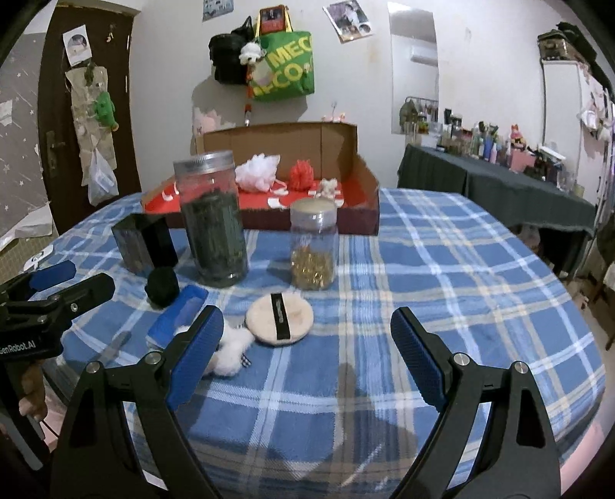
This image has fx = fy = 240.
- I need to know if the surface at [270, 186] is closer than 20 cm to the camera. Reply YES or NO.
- NO
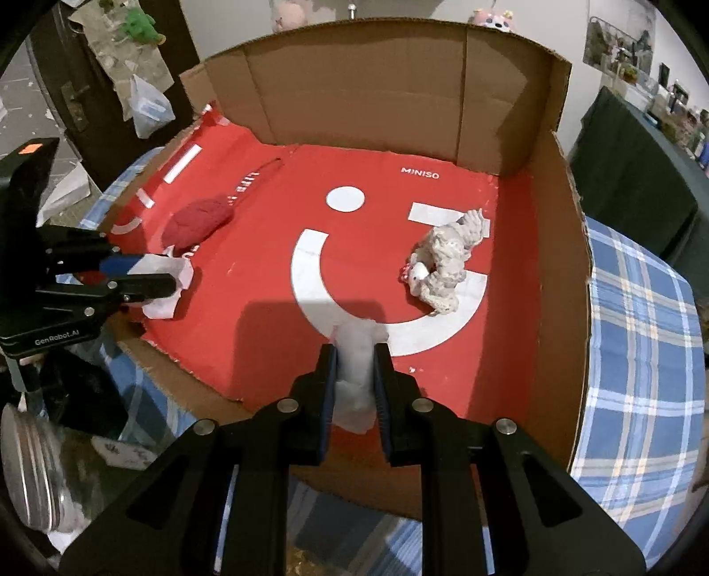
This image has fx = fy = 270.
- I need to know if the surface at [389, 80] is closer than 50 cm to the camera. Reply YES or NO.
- YES
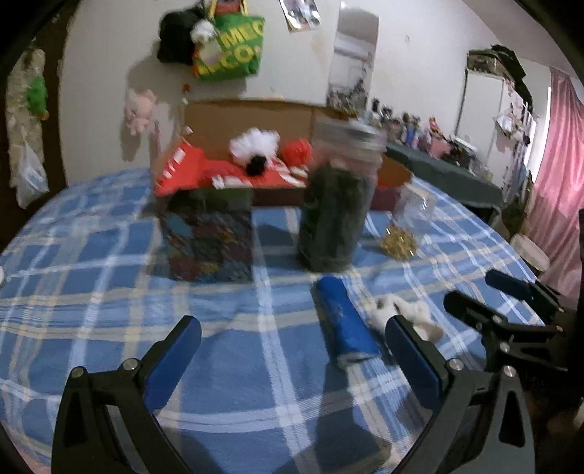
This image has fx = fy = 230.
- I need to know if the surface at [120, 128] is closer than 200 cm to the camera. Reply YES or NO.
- YES
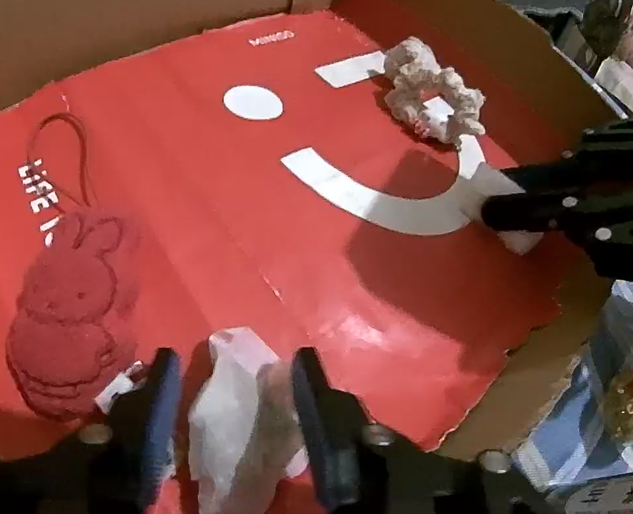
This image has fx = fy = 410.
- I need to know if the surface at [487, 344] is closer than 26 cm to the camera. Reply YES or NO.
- YES
